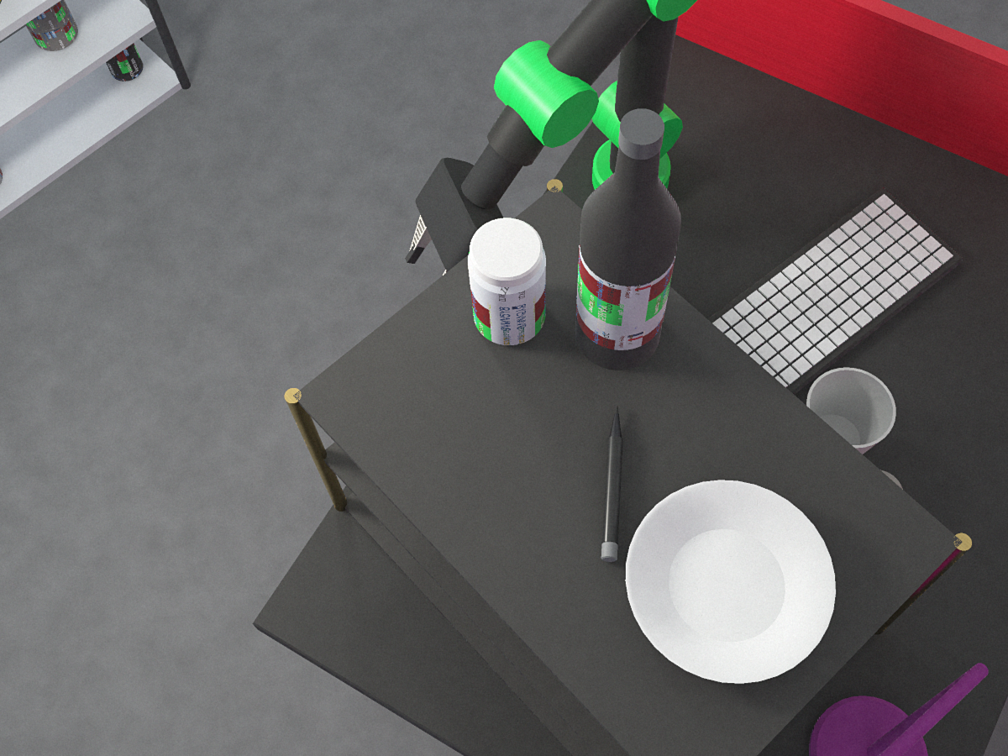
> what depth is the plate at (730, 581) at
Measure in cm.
About 100 cm
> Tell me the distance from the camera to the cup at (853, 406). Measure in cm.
About 134 cm
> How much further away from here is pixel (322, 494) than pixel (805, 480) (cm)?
About 101 cm
